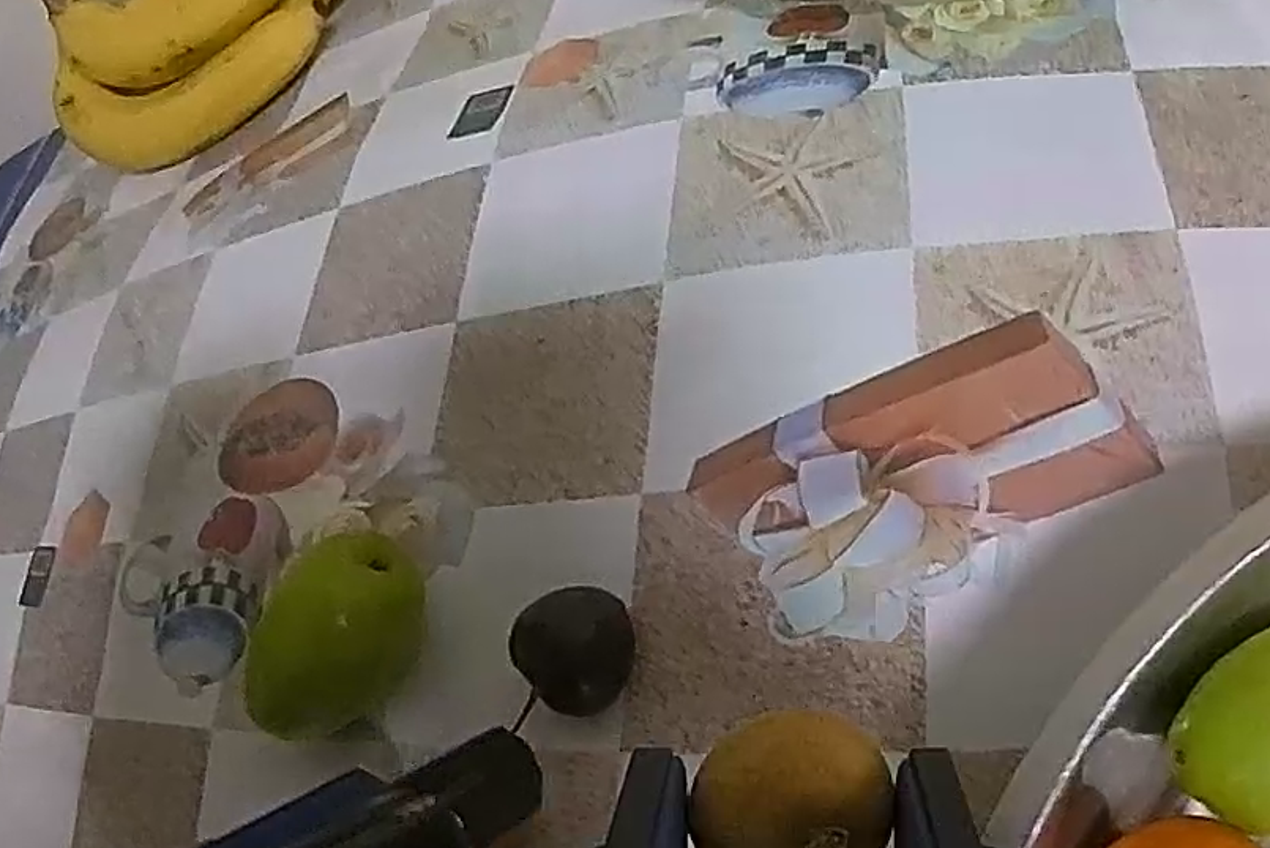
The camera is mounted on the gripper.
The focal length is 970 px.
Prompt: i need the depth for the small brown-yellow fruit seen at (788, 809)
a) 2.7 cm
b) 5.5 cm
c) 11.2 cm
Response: c

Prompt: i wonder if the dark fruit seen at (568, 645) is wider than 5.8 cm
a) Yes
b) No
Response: b

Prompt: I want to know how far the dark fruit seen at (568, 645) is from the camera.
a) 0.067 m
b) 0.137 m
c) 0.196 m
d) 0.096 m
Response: c

